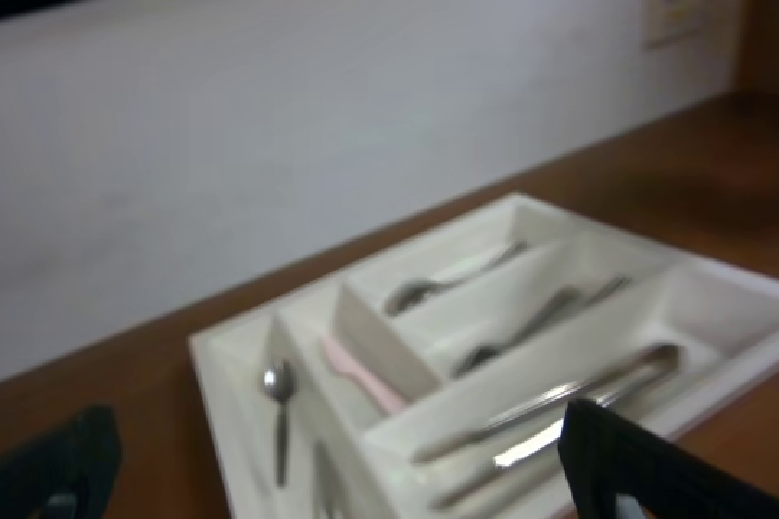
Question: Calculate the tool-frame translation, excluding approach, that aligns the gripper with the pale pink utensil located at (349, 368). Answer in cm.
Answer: Right 0.7 centimeters, down 22.0 centimeters

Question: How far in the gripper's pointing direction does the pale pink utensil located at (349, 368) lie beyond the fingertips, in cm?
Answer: 29.0 centimeters

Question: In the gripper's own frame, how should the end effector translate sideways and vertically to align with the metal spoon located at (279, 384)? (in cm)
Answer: Left 6.0 centimeters, down 22.8 centimeters

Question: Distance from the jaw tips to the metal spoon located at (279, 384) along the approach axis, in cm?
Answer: 27.6 centimeters

